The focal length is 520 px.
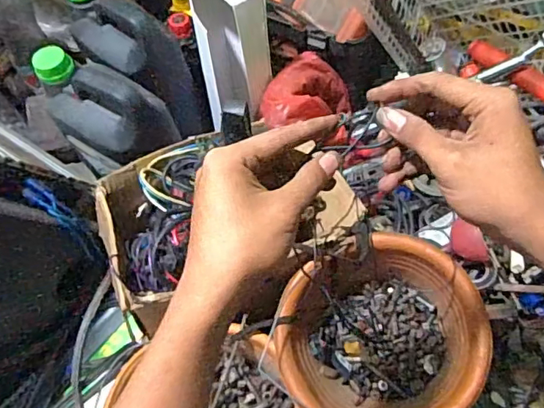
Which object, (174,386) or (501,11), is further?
(501,11)

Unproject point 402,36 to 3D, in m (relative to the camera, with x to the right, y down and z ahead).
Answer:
(0.217, -0.277, 0.856)

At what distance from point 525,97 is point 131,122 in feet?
2.26

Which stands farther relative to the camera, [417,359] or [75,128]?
[75,128]

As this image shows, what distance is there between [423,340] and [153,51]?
1.928 ft

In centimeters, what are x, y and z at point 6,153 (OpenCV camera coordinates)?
(-34.4, -6.5, 70.8)

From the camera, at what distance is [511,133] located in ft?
1.06

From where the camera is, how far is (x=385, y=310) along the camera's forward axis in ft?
2.40

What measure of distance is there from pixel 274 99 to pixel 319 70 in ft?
0.34

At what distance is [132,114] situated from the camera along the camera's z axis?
0.73 metres

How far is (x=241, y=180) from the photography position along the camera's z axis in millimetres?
341

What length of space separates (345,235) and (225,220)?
1.231 ft

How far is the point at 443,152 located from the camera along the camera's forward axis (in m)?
0.33

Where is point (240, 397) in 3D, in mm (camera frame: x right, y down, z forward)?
(-41, 260, 704)

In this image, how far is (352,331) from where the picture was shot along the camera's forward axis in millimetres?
733

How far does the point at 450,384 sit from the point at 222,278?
449 millimetres

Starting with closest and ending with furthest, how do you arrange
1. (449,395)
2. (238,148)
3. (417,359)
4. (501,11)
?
1. (238,148)
2. (449,395)
3. (417,359)
4. (501,11)

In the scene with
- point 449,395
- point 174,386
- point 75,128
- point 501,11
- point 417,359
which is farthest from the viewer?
point 501,11

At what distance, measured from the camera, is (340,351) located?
2.422 ft

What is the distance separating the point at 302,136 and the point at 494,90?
130mm

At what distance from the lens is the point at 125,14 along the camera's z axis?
0.80m

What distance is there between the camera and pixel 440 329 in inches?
28.33

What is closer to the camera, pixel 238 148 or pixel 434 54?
pixel 238 148
